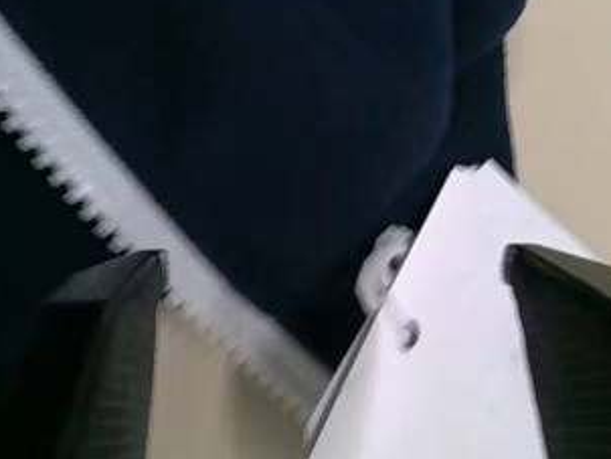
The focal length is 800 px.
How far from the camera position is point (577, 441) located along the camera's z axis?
0.270 feet

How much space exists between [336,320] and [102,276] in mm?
57

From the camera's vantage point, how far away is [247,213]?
4.98 inches

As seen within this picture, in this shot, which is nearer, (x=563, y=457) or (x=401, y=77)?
(x=563, y=457)

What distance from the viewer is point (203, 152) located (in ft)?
0.396

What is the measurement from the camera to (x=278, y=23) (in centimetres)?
12.1

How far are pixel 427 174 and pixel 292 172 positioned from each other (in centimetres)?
3.2

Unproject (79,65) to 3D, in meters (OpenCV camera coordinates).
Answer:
(-0.033, -0.024, 0.115)

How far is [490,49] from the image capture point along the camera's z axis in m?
0.158

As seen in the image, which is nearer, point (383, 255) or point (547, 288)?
point (547, 288)

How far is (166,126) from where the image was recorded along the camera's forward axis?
0.119m

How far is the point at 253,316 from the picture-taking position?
0.130m

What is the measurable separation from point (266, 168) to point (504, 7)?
0.067 metres

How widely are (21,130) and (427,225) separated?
72 millimetres

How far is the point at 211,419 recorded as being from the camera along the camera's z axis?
124 mm

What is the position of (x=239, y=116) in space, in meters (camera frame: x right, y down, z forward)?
(-0.010, -0.017, 0.121)

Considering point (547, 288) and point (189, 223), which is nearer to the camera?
point (547, 288)
